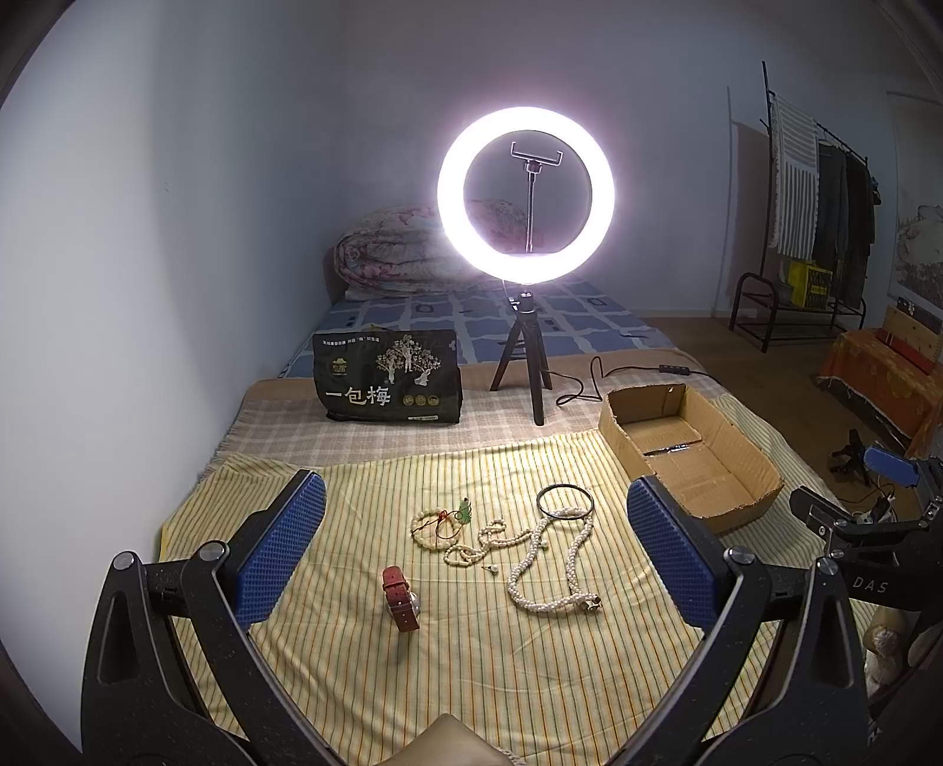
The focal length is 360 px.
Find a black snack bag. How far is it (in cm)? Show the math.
Pixel: (389, 383)
Edges: (387, 329), (387, 421)
Size in the image = 421 - 329 = 92 px
True size ≈ 14.3 cm
Depth = focal length * true size / size in the image = 360 * 14.3 / 92 = 56.0 cm
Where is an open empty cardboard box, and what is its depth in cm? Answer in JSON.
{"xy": [687, 454], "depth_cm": 45.3}
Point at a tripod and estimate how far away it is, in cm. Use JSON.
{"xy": [527, 322], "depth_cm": 54.8}
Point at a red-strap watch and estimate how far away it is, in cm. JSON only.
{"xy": [401, 597], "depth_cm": 25.8}
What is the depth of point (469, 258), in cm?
48.3
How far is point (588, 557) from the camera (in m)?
0.336
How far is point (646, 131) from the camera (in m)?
1.432
